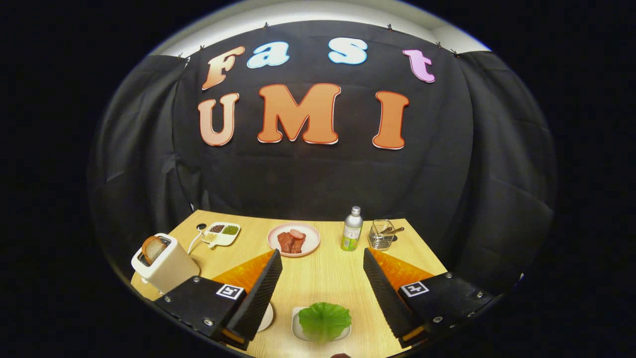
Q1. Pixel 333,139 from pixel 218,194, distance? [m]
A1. About 0.794 m.

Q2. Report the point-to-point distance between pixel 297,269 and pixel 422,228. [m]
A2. About 0.727 m.

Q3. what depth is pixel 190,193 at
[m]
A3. About 0.855 m.

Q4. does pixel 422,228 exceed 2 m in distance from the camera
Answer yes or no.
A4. No.

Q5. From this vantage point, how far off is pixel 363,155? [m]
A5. About 0.707 m.

